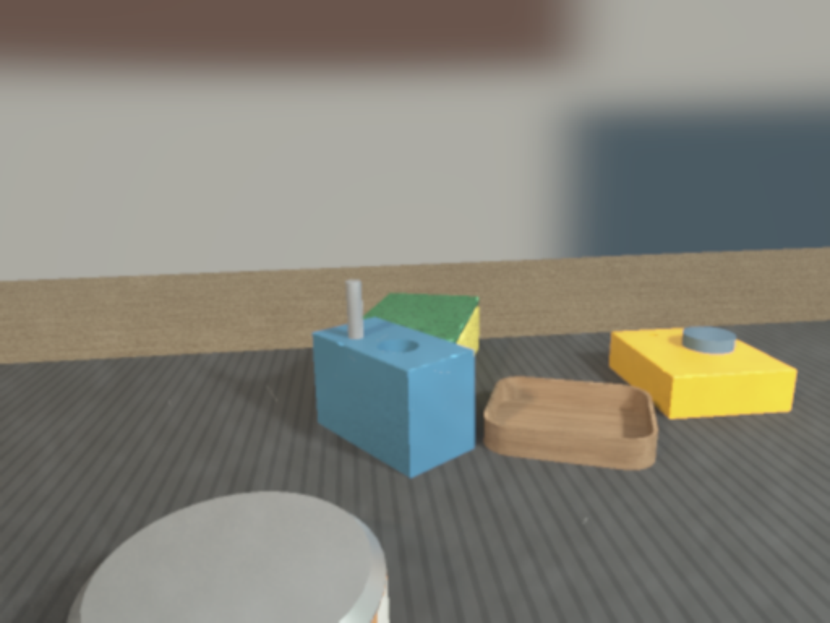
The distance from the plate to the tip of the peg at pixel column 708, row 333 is 8 mm.
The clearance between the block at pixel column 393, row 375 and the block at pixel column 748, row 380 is 114 mm.
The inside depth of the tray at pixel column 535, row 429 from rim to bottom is 13 mm.
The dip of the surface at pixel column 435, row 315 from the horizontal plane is 0°.
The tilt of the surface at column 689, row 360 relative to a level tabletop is 0°.
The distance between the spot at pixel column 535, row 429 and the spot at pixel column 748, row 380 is 132 mm.
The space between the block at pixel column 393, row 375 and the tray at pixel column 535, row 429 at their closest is 7 mm.
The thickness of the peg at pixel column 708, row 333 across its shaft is 30 mm.
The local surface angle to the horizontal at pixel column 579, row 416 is 0°.
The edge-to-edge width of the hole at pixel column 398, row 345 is 21 mm.
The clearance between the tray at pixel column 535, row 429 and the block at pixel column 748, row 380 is 13 mm.
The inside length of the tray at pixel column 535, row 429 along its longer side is 79 mm.
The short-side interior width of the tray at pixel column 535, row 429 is 65 mm.
